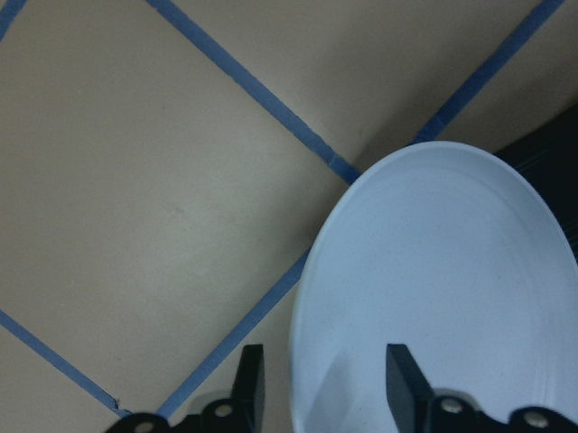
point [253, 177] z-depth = 25.8 centimetres.
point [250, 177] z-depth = 25.8 centimetres.
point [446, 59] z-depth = 23.7 centimetres.
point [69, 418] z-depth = 30.4 centimetres.
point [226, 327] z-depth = 28.1 centimetres.
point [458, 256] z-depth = 22.4 centimetres.
